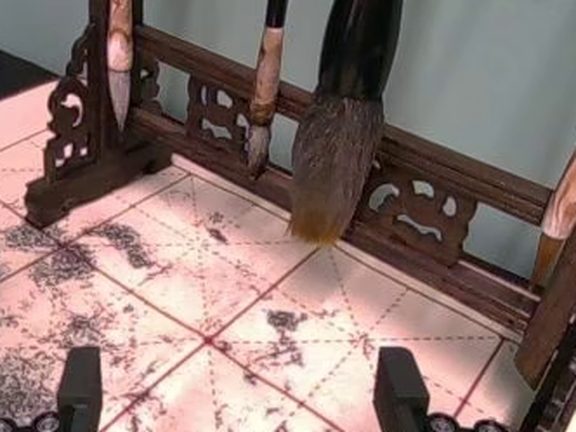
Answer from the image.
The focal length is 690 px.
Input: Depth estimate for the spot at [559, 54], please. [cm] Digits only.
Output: 33
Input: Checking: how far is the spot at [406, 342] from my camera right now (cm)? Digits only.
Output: 32
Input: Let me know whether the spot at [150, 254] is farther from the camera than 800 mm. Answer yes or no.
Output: No.
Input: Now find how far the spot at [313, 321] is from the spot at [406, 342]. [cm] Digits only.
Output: 4
